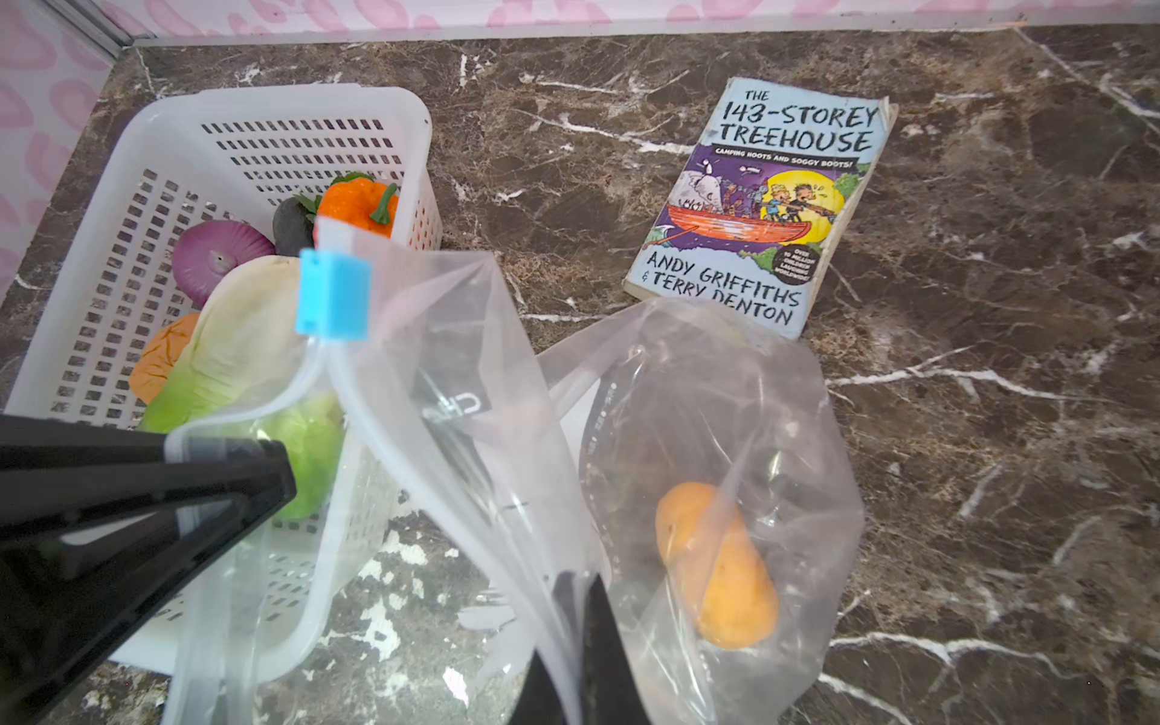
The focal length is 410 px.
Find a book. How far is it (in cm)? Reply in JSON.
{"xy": [743, 237], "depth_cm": 30.6}
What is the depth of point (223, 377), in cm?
25.4
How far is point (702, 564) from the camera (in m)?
0.242
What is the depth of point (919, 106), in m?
0.337
